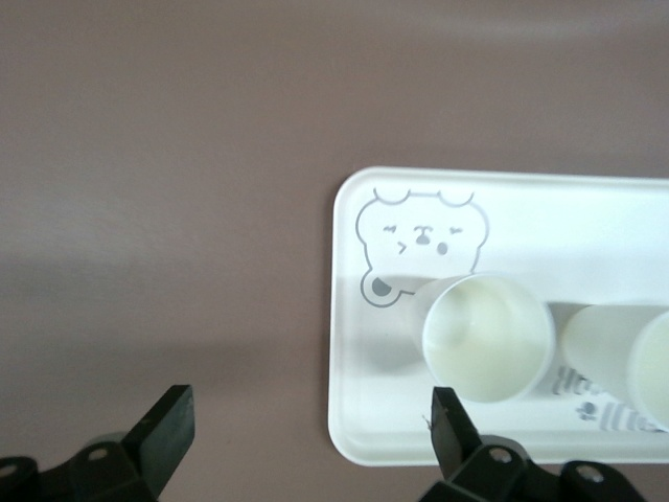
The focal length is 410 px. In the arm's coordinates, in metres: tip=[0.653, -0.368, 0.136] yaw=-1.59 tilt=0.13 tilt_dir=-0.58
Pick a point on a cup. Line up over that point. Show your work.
Cup: at (484, 332)
Going straight down, the gripper lands at: (311, 341)
Gap right in the picture ≈ 0.134 m
Gap up in the picture ≈ 0.005 m
Picture right, in the arm's axes = (cos(yaw), sin(yaw)) = (cos(-1.59), sin(-1.59)) = (-0.019, -1.000)
Picture up, in the arm's axes = (-sin(yaw), cos(yaw)) = (1.000, -0.019)
Move = gap right × picture right + gap up × picture up = 0.134 × (-0.019, -1.000) + 0.005 × (1.000, -0.019) = (0.002, -0.134) m
Goal = tip + move = (0.653, -0.368) + (0.002, -0.134) = (0.655, -0.502) m
Distance to move = √(0.002² + (-0.134)²) = 0.134 m
Lined up before moving (within 0.02 m)? 0.134 ≥ 0.02, so no
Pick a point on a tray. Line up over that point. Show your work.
Tray: at (583, 240)
Going straight down, the gripper lands at: (311, 341)
Gap right in the picture ≈ 0.217 m
Gap up in the picture ≈ 0.074 m
Picture right, in the arm's axes = (cos(yaw), sin(yaw)) = (cos(-1.59), sin(-1.59)) = (-0.019, -1.000)
Picture up, in the arm's axes = (-sin(yaw), cos(yaw)) = (1.000, -0.019)
Move = gap right × picture right + gap up × picture up = 0.217 × (-0.019, -1.000) + 0.074 × (1.000, -0.019) = (0.070, -0.218) m
Goal = tip + move = (0.653, -0.368) + (0.070, -0.218) = (0.723, -0.586) m
Distance to move = √(0.070² + (-0.218)²) = 0.229 m
Lined up before moving (within 0.02 m)? 0.229 ≥ 0.02, so no
